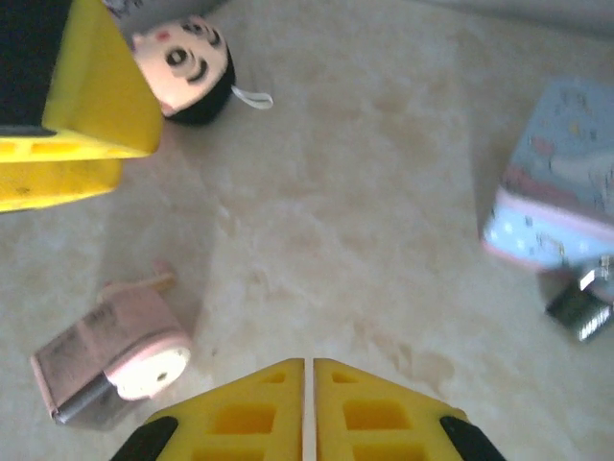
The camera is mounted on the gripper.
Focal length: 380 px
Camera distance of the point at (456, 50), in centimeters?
44.2 cm
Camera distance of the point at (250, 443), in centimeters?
5.9 cm
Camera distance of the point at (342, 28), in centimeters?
50.3 cm
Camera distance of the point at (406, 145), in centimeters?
37.4 cm
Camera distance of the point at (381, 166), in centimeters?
36.5 cm
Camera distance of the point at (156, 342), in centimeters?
24.4 cm
